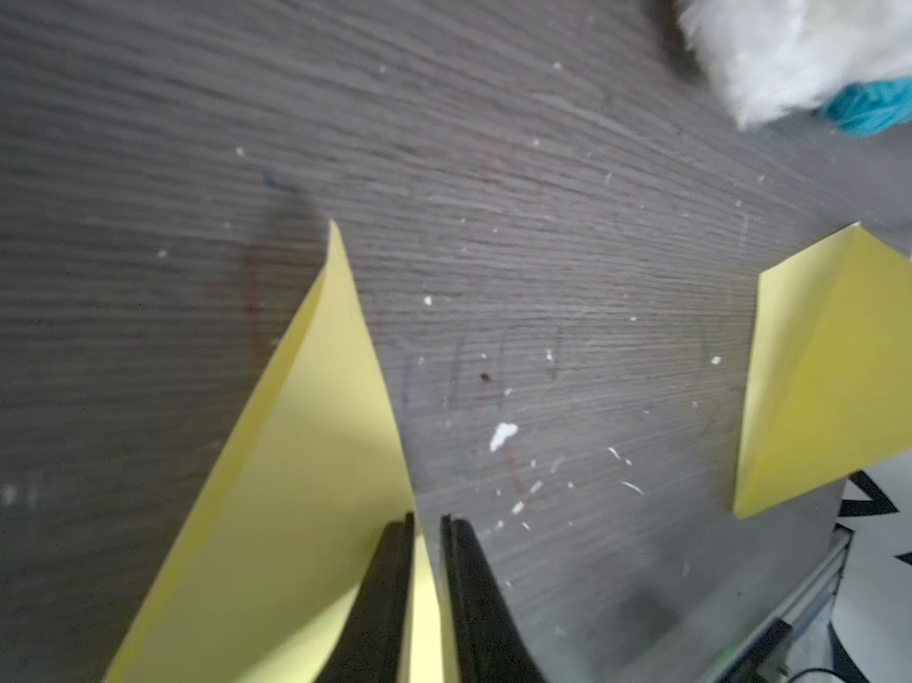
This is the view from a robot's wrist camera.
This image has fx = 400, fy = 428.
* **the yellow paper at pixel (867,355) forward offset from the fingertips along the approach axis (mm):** 125
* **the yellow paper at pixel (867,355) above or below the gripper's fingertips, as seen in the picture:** above
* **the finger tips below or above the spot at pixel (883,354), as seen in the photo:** below
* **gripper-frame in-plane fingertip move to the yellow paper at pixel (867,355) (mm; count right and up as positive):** (+247, -26)
